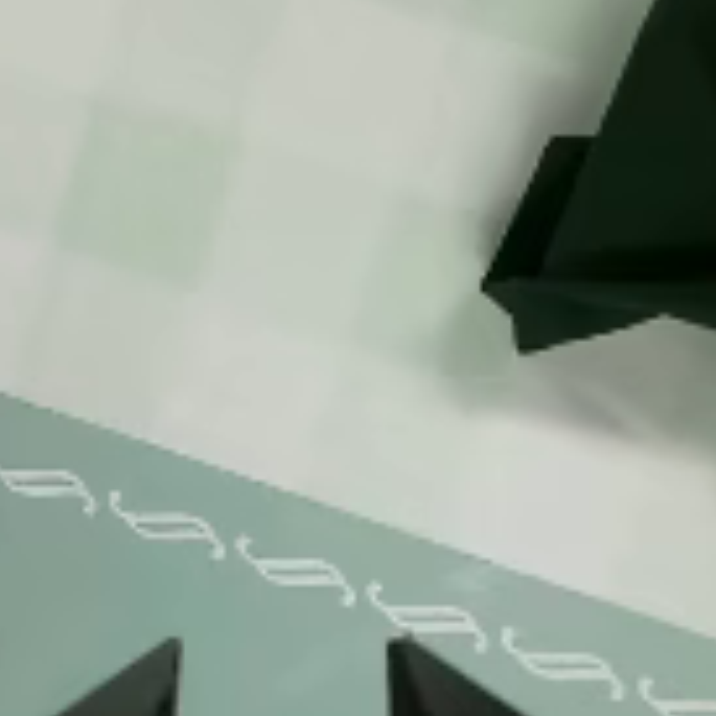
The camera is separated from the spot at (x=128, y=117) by 0.314m.
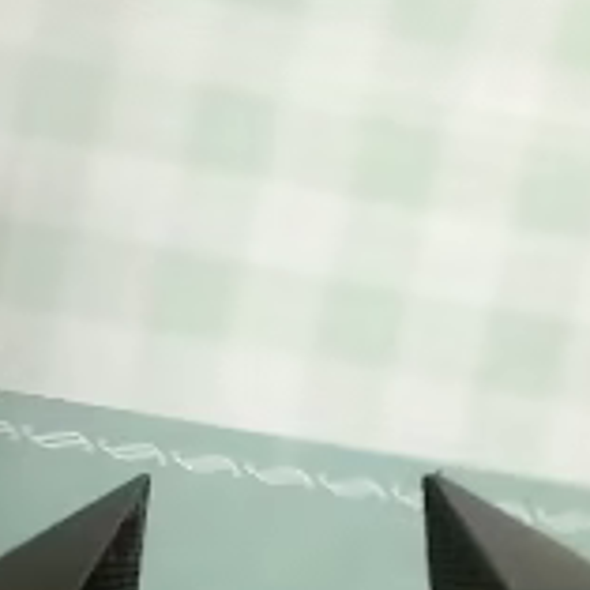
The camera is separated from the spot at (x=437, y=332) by 0.430m.
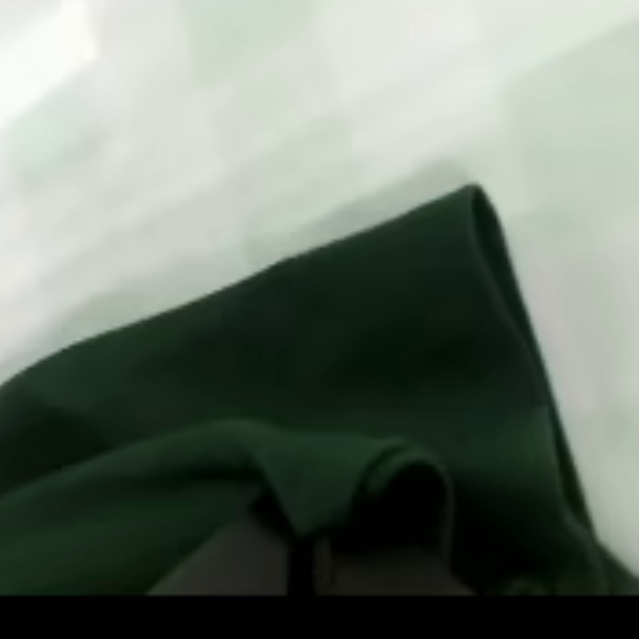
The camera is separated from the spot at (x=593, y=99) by 0.202m.
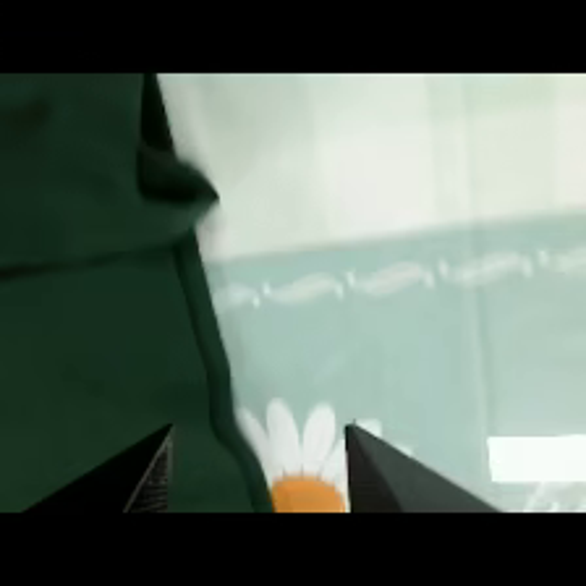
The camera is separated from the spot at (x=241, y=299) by 0.276m.
